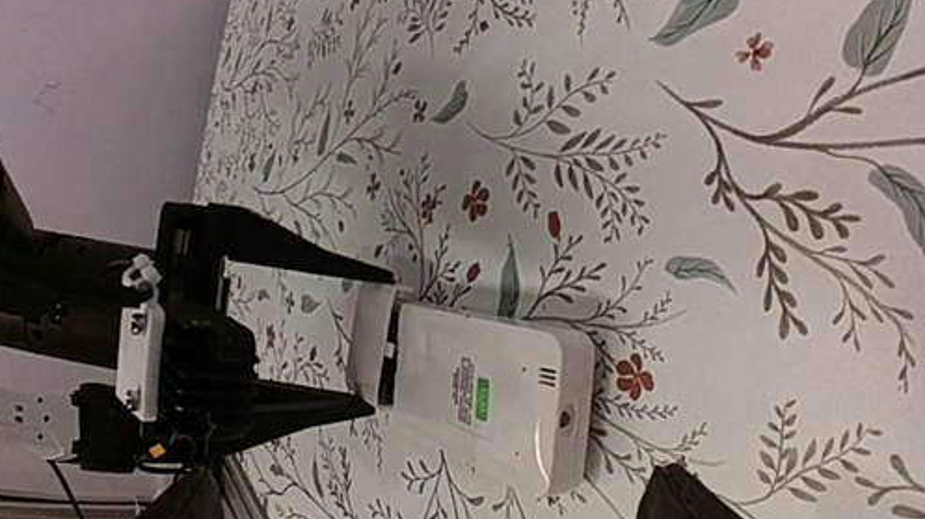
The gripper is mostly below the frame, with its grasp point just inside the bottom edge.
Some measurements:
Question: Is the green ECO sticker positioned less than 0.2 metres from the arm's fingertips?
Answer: Yes

